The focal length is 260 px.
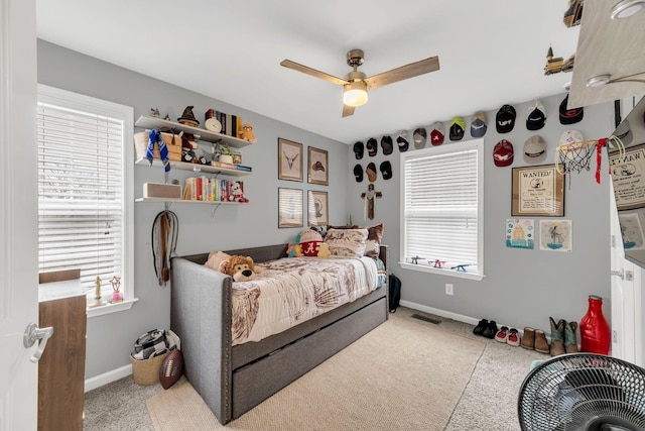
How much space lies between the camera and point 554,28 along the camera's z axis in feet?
5.27

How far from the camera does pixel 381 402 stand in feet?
5.96

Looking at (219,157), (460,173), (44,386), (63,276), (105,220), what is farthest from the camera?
(460,173)

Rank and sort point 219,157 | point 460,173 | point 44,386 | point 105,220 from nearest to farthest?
point 44,386, point 105,220, point 219,157, point 460,173

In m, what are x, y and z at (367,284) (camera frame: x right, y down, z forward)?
(0.49, 0.75, 2.83)

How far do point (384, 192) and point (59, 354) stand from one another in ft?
11.7

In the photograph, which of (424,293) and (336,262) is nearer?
(336,262)

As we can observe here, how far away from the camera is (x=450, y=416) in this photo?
1.69 metres

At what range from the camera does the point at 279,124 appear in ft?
10.7

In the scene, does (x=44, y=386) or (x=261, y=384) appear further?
(x=261, y=384)

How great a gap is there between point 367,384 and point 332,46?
98.3 inches

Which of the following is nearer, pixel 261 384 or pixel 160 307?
pixel 261 384

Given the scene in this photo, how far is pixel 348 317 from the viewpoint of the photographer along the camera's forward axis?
257 cm

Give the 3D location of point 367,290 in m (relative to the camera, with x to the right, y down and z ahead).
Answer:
(0.49, 0.81, 2.83)

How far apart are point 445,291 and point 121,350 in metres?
3.37

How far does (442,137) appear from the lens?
3238 mm

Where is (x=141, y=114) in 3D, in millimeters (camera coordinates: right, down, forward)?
(-1529, -852, 2199)

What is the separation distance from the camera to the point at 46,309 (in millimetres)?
1241

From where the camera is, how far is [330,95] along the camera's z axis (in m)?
2.54

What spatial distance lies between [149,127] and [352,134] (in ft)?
8.34

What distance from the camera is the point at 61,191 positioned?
1871 mm

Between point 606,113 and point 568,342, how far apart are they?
81.8 inches

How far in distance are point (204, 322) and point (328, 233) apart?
1946 millimetres
